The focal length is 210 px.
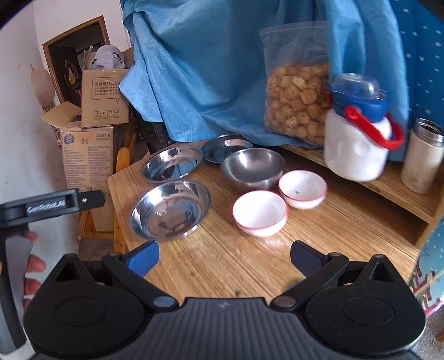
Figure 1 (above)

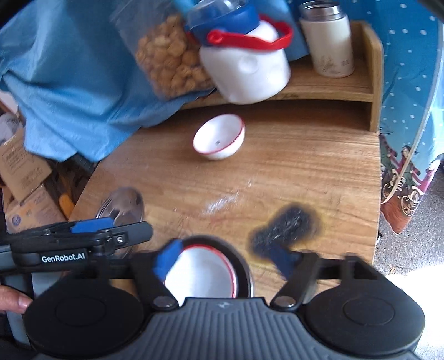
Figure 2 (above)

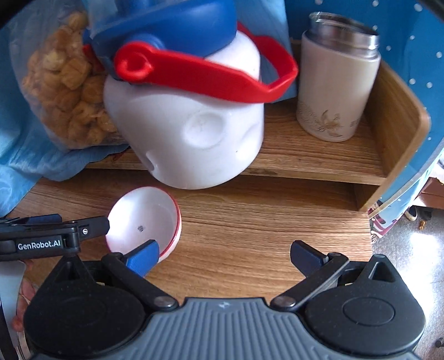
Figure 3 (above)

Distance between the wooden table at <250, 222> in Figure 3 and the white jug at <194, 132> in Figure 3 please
That's roughly 134 mm.
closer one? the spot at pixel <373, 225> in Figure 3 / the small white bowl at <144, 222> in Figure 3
Going with the small white bowl at <144, 222> in Figure 3.
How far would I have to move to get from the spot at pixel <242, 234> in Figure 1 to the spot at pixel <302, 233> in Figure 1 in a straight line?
My estimate is 99 mm.
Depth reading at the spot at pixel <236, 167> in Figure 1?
Roughly 423 mm.
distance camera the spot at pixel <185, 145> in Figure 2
I'd estimate 400 mm.
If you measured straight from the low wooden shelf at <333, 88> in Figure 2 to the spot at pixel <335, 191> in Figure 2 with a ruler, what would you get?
Best guess: 135 mm.
